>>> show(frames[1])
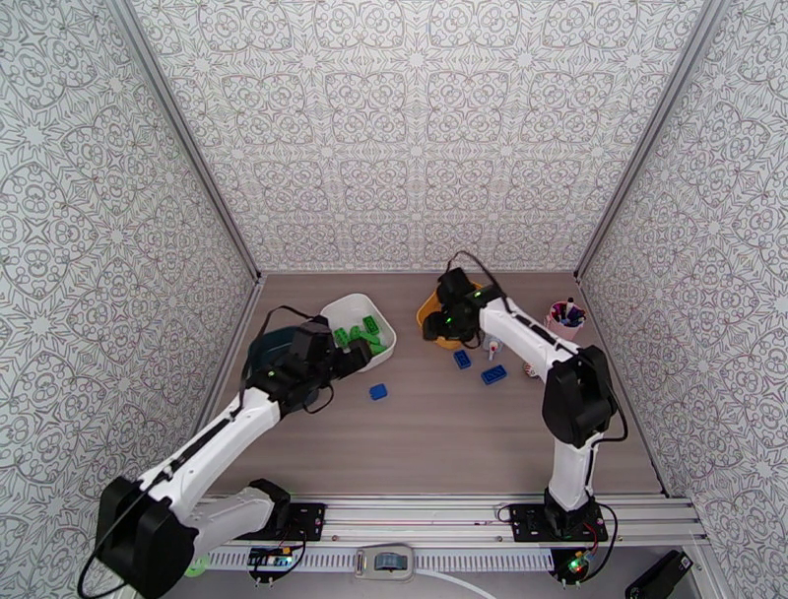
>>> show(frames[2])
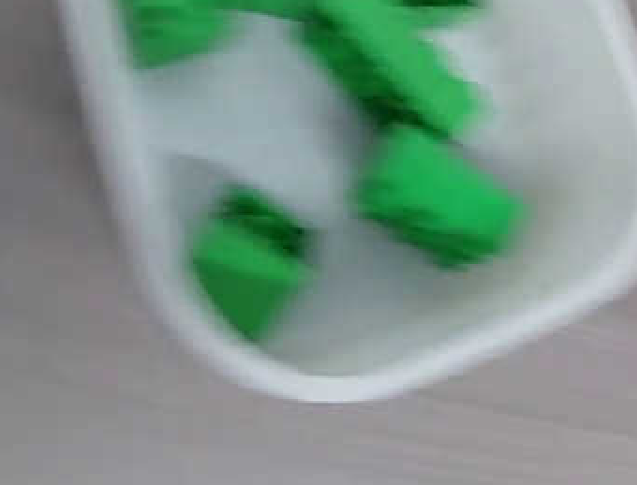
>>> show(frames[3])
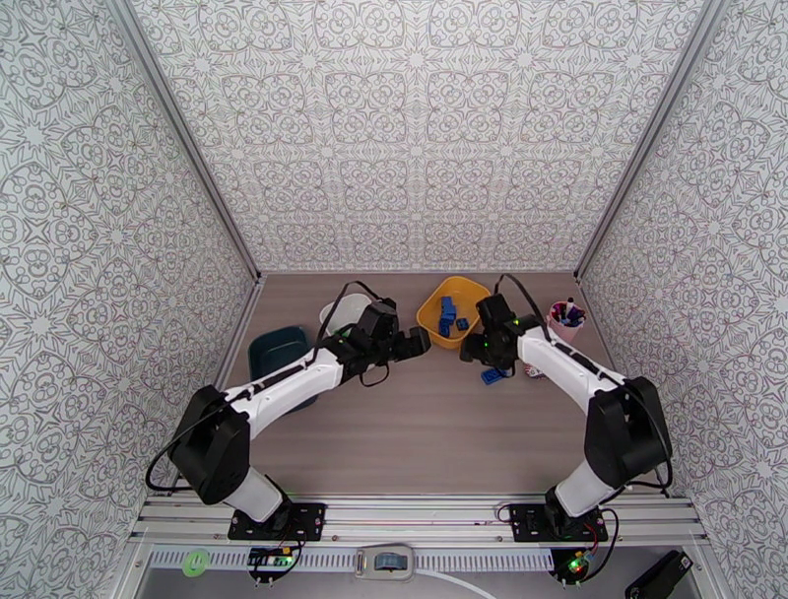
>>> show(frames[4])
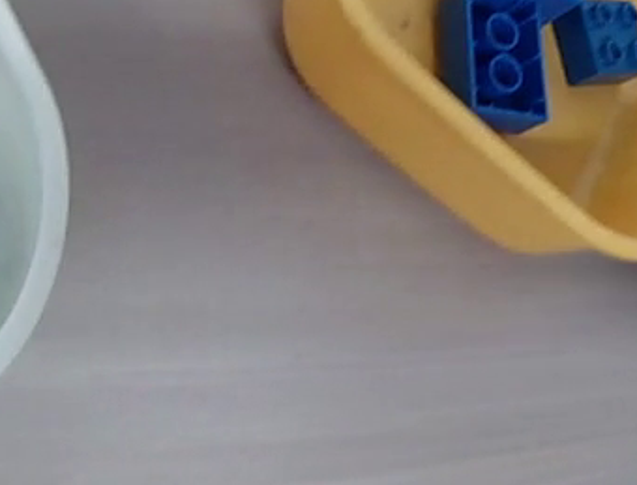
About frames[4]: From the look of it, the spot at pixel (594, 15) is 11 in from the camera.
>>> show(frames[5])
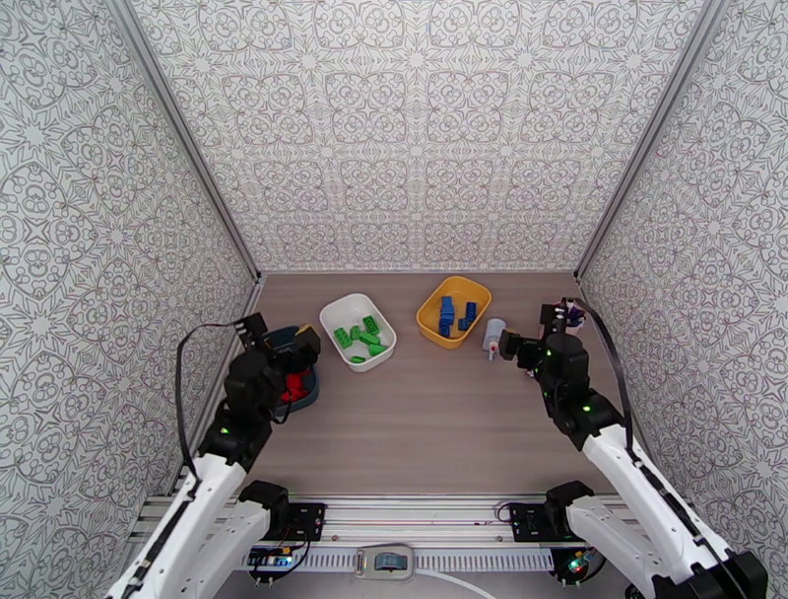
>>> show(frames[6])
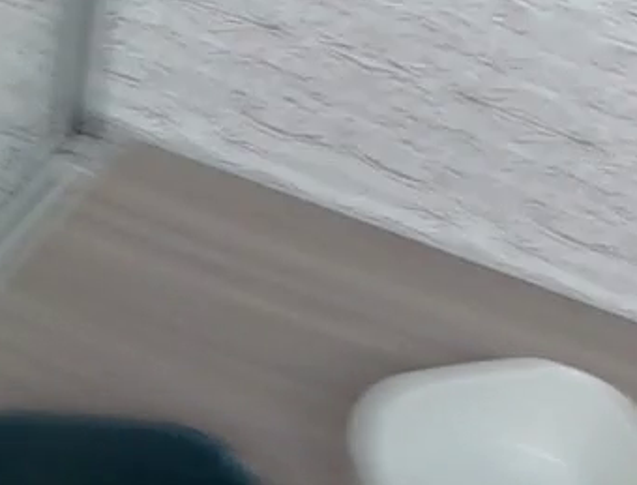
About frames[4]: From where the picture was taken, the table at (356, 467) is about 10 in away.
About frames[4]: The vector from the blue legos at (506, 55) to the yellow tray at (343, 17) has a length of 3 in.
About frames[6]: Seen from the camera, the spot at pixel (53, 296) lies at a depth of 19 in.
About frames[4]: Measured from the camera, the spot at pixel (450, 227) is 11 in away.
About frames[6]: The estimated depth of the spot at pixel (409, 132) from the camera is 23 in.
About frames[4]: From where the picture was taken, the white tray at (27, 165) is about 7 in away.
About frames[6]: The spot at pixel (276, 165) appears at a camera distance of 25 in.
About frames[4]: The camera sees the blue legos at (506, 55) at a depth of 10 in.
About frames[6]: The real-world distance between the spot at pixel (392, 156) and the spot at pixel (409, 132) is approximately 1 in.
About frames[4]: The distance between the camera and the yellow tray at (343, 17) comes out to 8 in.
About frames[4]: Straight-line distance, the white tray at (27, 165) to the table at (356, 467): 6 in.
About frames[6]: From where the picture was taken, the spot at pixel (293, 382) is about 18 in away.
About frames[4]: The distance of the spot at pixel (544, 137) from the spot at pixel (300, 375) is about 5 in.
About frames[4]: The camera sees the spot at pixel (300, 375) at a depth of 10 in.
